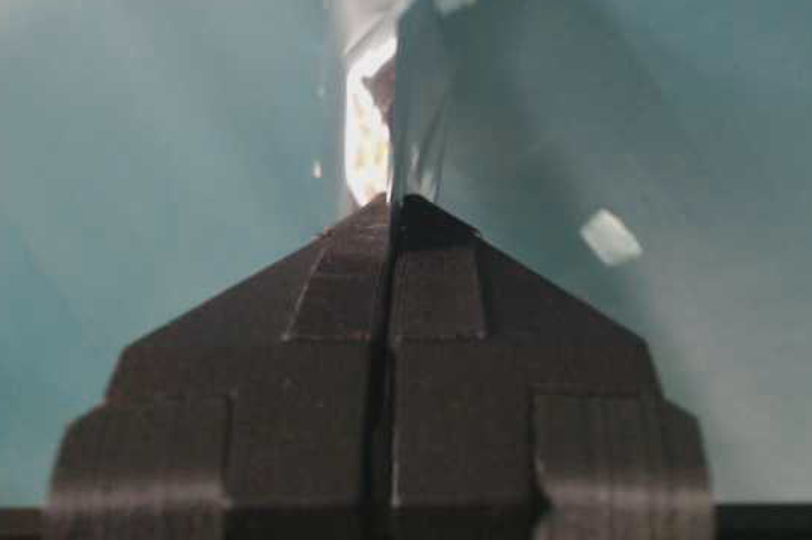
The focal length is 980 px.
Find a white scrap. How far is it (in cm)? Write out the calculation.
Pixel: (612, 237)
Edge pixels: (590, 216), (629, 262)
Span in pixels = sqrt((629 - 590)^2 + (262 - 216)^2) = 60 px
True span ≈ 1.8 cm
Distance from the camera = focal length * true span / span in pixels = 980 * 1.8 / 60 = 29.4 cm
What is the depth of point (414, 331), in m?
0.098
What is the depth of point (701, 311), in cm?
29.0
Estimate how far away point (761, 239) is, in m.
0.279
